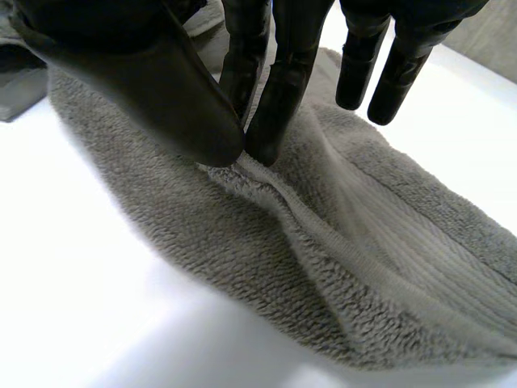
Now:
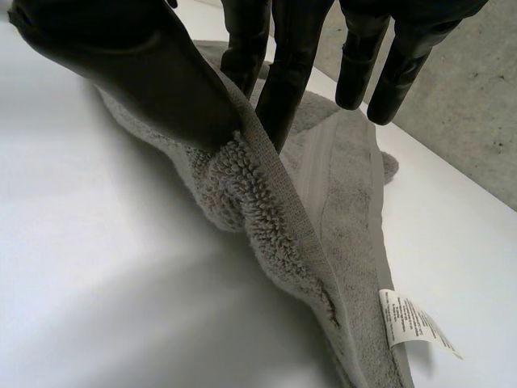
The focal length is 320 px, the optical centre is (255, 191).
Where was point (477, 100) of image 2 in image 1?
out of view
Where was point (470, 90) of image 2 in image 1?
out of view
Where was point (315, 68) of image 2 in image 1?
hidden
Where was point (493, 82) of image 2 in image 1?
out of view
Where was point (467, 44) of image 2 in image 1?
out of view
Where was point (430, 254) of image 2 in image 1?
out of view
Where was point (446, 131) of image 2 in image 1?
out of view
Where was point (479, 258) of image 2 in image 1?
out of view
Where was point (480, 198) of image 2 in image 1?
out of view
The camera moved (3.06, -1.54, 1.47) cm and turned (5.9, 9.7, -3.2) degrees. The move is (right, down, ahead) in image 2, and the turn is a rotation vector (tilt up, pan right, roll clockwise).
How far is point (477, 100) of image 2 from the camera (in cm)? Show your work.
Match in image 1: out of view, so can't triangulate
Estimated depth ≈ 58.3 cm
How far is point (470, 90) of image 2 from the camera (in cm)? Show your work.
Match in image 1: out of view, so can't triangulate
Estimated depth ≈ 58.8 cm
